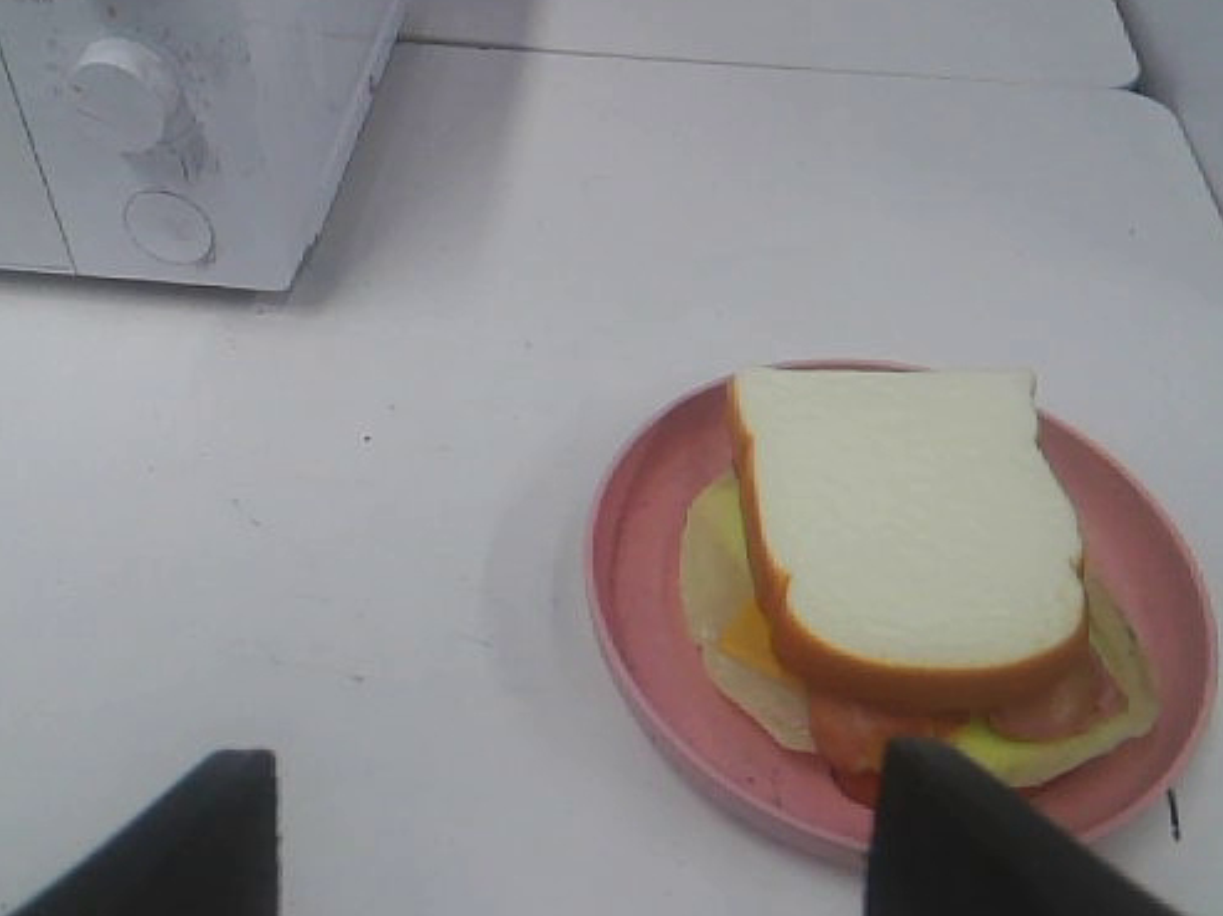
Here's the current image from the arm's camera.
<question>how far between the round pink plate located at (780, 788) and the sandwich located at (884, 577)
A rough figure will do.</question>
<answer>Estimated: 7 cm.</answer>
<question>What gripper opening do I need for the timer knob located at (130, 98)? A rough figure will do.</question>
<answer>4 cm</answer>
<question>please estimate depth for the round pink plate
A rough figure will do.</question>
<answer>Maybe 39 cm.</answer>
